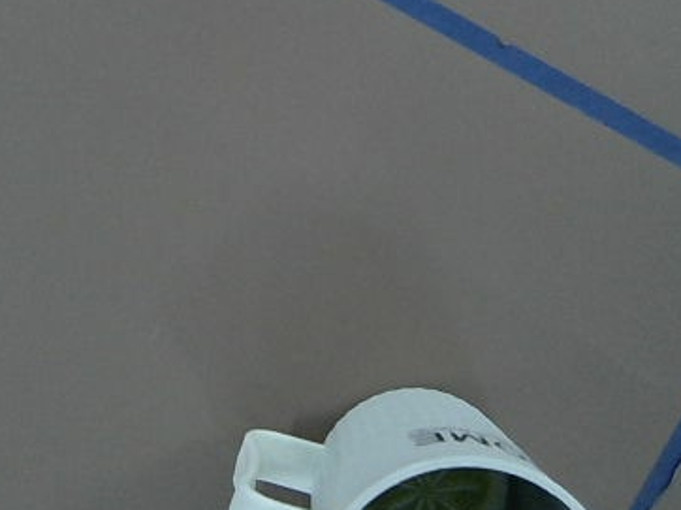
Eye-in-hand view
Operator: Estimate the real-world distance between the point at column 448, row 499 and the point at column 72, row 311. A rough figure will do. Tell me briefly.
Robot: Looks like 156mm.
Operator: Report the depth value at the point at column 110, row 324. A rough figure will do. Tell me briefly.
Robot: Looks like 330mm.
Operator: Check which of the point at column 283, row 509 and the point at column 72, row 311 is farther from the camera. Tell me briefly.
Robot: The point at column 72, row 311, by depth.
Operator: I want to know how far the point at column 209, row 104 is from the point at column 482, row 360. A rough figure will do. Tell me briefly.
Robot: 142mm
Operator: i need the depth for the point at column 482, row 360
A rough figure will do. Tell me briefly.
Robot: Roughly 340mm from the viewpoint.
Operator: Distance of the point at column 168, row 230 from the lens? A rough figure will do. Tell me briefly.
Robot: I'd say 329mm.
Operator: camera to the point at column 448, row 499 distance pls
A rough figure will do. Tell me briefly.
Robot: Estimated at 330mm.
